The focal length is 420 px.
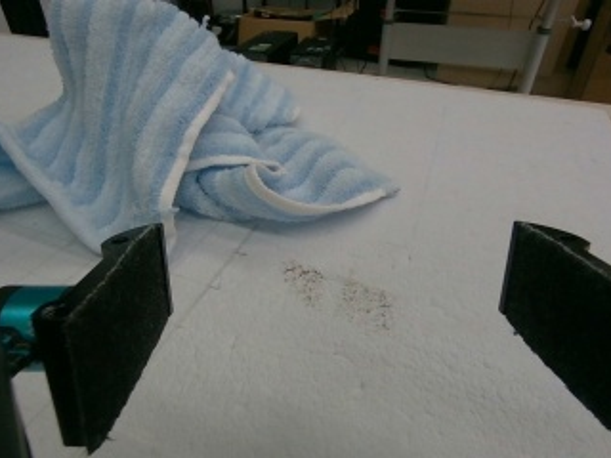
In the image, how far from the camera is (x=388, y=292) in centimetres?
17.4

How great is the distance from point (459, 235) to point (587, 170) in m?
0.120

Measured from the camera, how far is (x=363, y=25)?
7.625 ft

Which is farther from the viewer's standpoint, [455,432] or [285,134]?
[285,134]

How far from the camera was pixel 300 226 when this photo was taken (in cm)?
21.1

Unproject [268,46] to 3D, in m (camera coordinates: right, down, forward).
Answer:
(-0.154, -0.754, 1.706)

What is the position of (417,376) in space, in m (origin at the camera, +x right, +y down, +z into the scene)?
(0.038, 0.051, 0.143)

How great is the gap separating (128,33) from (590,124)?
0.327 meters

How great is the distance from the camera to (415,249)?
0.198 metres

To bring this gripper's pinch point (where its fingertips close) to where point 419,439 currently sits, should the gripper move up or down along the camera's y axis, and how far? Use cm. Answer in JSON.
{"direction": "down", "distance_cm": 5.7}

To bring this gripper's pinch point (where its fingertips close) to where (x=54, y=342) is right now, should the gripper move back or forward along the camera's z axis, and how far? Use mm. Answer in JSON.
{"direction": "back", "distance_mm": 54}

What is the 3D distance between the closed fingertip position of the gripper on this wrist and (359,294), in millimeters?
67

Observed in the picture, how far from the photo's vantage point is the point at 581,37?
201.6 cm

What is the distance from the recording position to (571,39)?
2.083 meters

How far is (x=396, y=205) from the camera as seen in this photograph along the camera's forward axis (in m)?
0.227

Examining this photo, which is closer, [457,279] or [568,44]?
[457,279]

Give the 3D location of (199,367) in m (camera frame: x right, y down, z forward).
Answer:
(-0.037, 0.048, 0.144)

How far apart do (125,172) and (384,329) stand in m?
0.145

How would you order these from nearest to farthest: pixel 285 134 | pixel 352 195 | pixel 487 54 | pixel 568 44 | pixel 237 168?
1. pixel 237 168
2. pixel 352 195
3. pixel 285 134
4. pixel 487 54
5. pixel 568 44

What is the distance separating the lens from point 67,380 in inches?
2.34

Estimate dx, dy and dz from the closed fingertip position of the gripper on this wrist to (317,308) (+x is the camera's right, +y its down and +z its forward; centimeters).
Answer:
(0.0, 2.5, 5.5)

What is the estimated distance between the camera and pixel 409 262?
19.0 cm

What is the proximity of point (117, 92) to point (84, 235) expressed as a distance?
0.250 ft

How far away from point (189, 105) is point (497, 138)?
0.217 m

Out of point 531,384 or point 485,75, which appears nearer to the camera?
point 531,384

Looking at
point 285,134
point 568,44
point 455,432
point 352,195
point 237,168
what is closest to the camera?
point 455,432

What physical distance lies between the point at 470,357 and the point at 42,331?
0.137 meters
